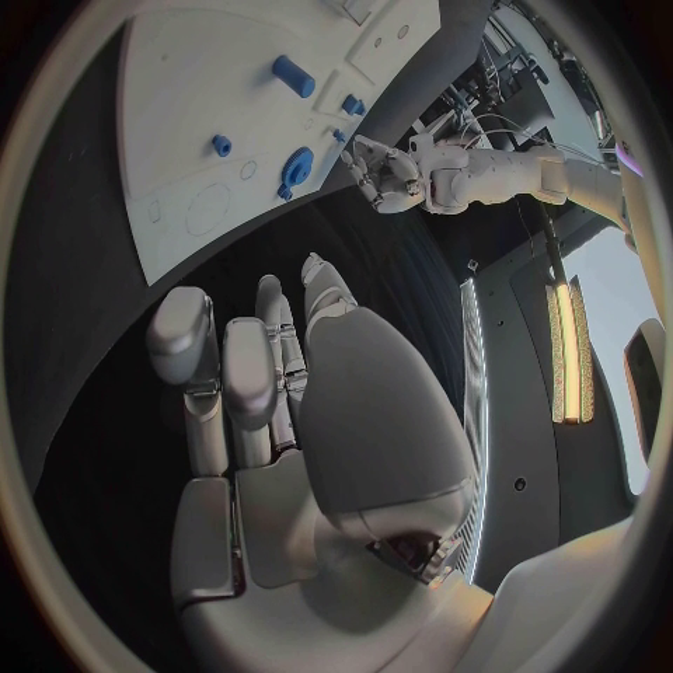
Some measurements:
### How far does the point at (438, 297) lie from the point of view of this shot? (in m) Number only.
1.9

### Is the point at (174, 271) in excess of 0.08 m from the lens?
yes

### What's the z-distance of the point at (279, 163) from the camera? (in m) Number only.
0.2

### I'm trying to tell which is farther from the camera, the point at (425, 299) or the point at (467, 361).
point at (467, 361)

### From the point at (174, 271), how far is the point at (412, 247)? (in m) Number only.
1.9

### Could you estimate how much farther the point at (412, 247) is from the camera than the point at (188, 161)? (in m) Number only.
1.6

